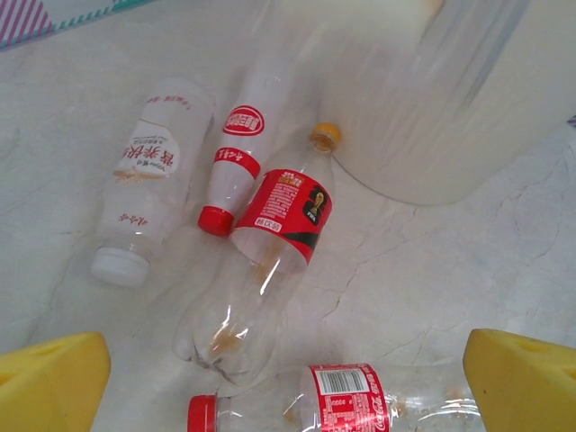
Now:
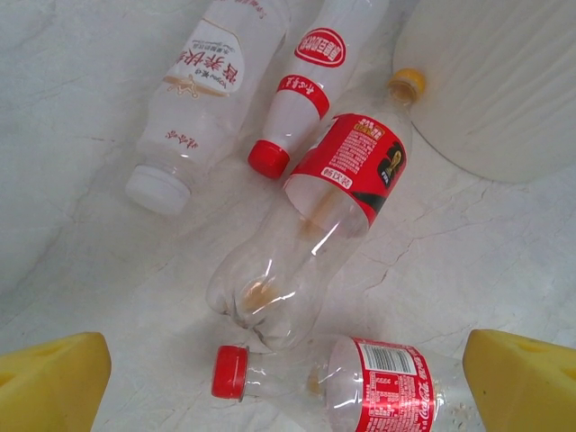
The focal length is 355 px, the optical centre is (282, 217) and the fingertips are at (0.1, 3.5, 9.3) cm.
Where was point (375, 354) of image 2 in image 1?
[330, 379]
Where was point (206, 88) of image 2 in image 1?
[147, 174]
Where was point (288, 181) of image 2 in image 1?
[232, 235]
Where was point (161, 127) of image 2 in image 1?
[114, 213]
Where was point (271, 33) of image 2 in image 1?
[199, 119]
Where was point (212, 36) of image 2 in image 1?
[149, 131]
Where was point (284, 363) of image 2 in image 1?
[254, 401]
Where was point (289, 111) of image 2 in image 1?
[225, 177]
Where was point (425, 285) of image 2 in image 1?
[377, 303]
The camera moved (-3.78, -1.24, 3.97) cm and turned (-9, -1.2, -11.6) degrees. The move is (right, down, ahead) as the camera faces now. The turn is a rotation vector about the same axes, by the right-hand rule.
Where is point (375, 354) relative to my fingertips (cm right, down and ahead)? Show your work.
Same point in image 1: (330, 379)
Lens distortion: small
With the camera's turn undone = (330, 379) rotated by (9, 1.2, 11.6) degrees = (308, 323)
Disparity in x = 308 − 375 = -67 px
Pixels from centre = 308 − 282 = 26 px
Depth = (focal length × move right − pixels from centre × move ahead) ÷ disparity = (355 × (-3.78) − 26 × 3.97) ÷ (-67) = (-1341.9 − 103.22) ÷ (-67) = -1445.12 ÷ (-67) = 21.6 cm
Right of the camera = (x − centre x) × depth ÷ focal length = (375 − 282) × 21.6 ÷ 355 = 5.7 cm
Down from the camera = (y − centre y) × depth ÷ focal length = (354 − 217) × 21.6 ÷ 355 = 8.3 cm
Offset = (right, down, depth) − fingertips = (5.7, 8.3, 21.6) − (0.1, 3.5, 9.3) = (5.6, 4.8, 12.3) cm
Is that point where the fingertips would close? no
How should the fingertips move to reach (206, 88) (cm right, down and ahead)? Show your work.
Same point in image 1: (147, 174)
Lens distortion: small
With the camera's turn undone = (147, 174) rotated by (9, 1.2, 11.6) degrees = (168, 90)
Disparity in x = 168 − 206 = -38 px
Pixels from centre = 168 − 282 = -114 px
Depth = (focal length × move right − pixels from centre × move ahead) ÷ disparity = (355 × (-3.78) − (-114) × 3.97) ÷ (-38) = (-1341.9 − (-452.58)) ÷ (-38) = -889.32 ÷ (-38) = 23.4 cm
Right of the camera = (x − centre x) × depth ÷ focal length = (206 − 282) × 23.4 ÷ 355 = -5.0 cm
Down from the camera = (y − centre y) × depth ÷ focal length = (88 − 217) × 23.4 ÷ 355 = -8.5 cm
Offset = (right, down, depth) − fingertips = (-5.0, -8.5, 23.4) − (0.1, 3.5, 9.3) = (-5.1, -12.0, 14.1) cm
Is that point where the fingertips would close? no
